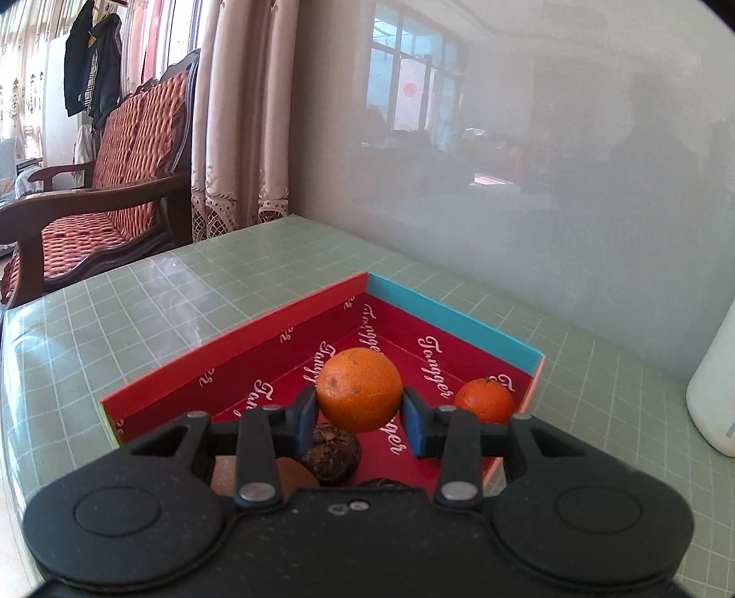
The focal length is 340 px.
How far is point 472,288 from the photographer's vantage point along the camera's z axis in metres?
0.427

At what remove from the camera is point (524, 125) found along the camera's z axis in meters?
0.355

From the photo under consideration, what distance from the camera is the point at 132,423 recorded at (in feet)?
0.529

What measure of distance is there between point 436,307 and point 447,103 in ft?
1.084

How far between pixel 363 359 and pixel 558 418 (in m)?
0.217

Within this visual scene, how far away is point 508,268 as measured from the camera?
1.451 ft

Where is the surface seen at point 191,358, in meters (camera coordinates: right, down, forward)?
(-0.102, 0.028, 0.188)

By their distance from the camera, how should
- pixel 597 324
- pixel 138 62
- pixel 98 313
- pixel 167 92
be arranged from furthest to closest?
pixel 138 62 → pixel 167 92 → pixel 597 324 → pixel 98 313

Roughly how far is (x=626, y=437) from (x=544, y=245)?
0.872ft

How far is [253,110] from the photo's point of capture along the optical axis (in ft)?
1.801

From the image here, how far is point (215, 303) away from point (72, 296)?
0.205 metres

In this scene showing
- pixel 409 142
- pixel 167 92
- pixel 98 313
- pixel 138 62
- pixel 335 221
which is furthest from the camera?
pixel 138 62

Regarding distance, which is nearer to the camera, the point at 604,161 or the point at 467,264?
the point at 604,161

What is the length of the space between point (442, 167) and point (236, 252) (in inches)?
12.55

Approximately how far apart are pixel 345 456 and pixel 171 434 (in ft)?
0.405

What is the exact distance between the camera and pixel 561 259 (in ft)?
1.267

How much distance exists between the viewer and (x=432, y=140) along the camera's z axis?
44.8 centimetres

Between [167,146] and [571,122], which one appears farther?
[167,146]

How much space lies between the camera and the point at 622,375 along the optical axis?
29.4 cm

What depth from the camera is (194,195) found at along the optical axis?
615 mm

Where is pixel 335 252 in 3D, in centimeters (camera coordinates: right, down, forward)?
(-3.6, -8.6, 48.3)

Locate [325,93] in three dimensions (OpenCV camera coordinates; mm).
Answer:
(-65, -403, 535)
